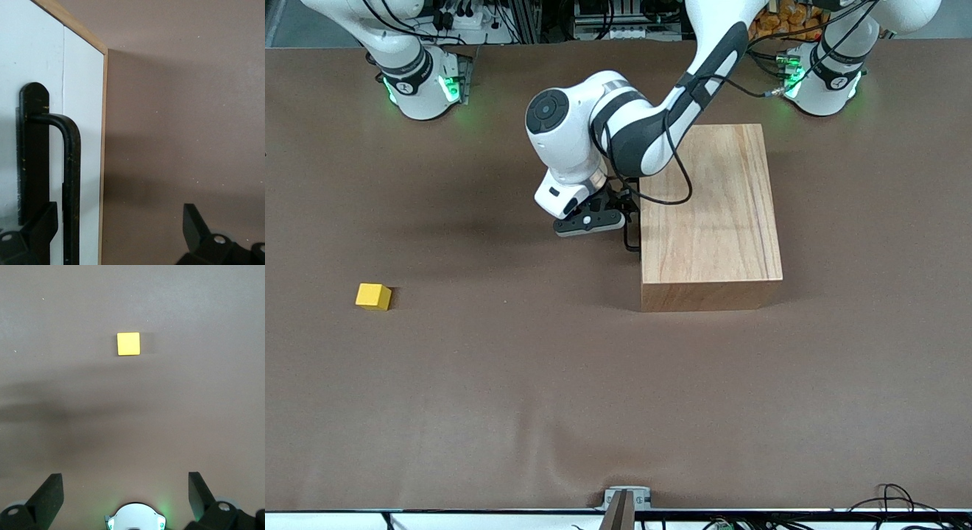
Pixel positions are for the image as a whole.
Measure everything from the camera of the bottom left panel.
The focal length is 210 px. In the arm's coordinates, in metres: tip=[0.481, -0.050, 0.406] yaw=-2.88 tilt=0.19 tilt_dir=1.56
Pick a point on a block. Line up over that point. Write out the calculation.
Block: at (127, 343)
Where the gripper would land: (142, 374)
Offset right in the image: about -0.031 m
Offset up in the image: about 0.080 m
Image right, in the arm's axes = (cos(yaw), sin(yaw)) = (cos(-2.88), sin(-2.88)) = (-0.966, -0.259)
Image up, in the arm's axes = (-sin(yaw), cos(yaw)) = (0.259, -0.966)
Move = offset right * image right + offset up * image up = -0.031 * (-0.966, -0.259) + 0.080 * (0.259, -0.966) = (0.051, -0.069) m
Goal = tip + move = (0.481, -0.050) + (0.051, -0.069) = (0.532, -0.119) m
Distance to move = sqrt(0.051^2 + (-0.069)^2) = 0.086 m
Already lined up (within 0.02 m)? 0.086 >= 0.02, so no
